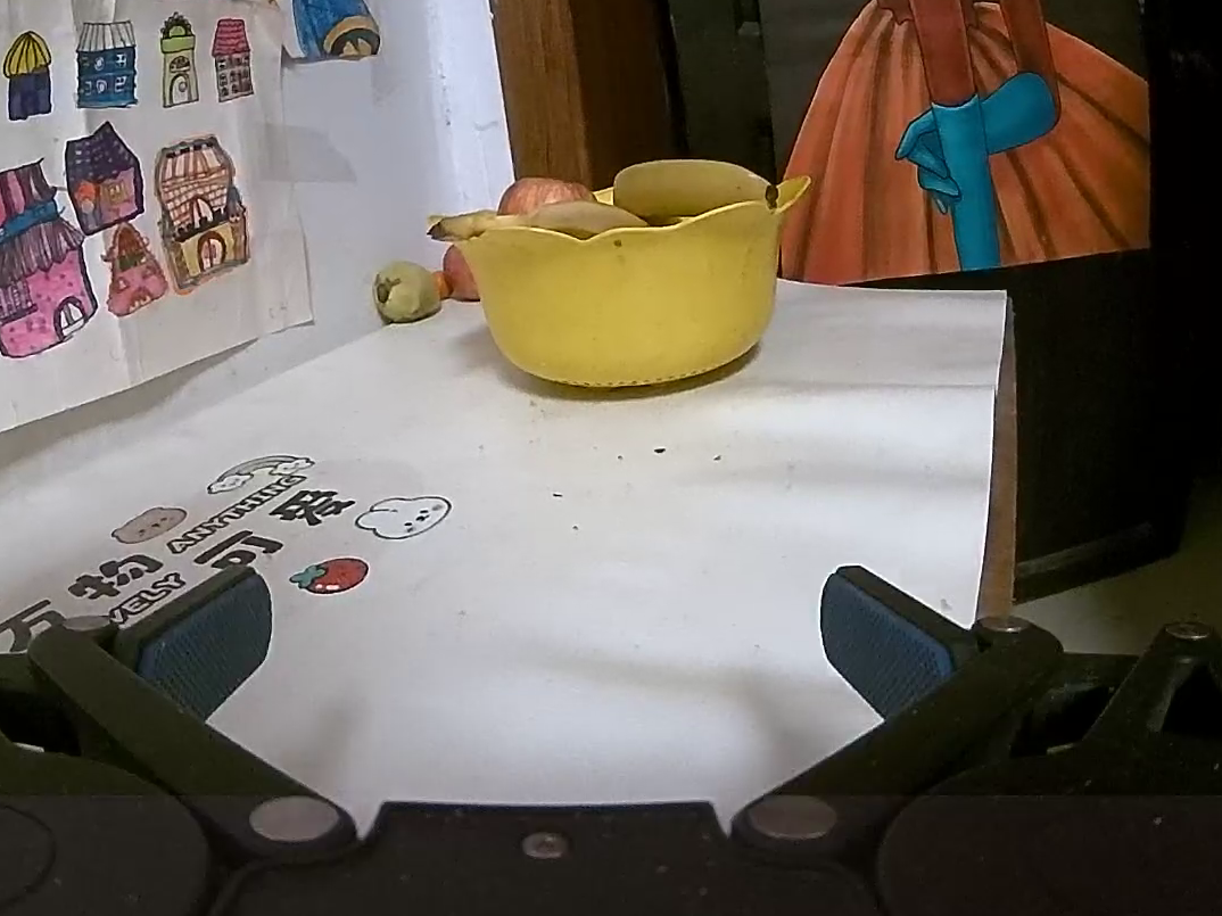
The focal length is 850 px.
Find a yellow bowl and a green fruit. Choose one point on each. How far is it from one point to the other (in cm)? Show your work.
Yellow bowl: pixel (634, 314), depth ≈ 42.9 cm
Green fruit: pixel (406, 291), depth ≈ 71.2 cm
Gap in the image plane ≈ 16.7 cm
Depth gap = 71.2 - 42.9 = 28.3 cm
Total distance = sqrt(gap in the image plane^2 + depth gap^2) = sqrt(16.7^2 + 28.3^2) = 32.9 cm
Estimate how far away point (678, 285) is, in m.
0.422
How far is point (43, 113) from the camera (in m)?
0.439
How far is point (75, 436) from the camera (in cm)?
47.2
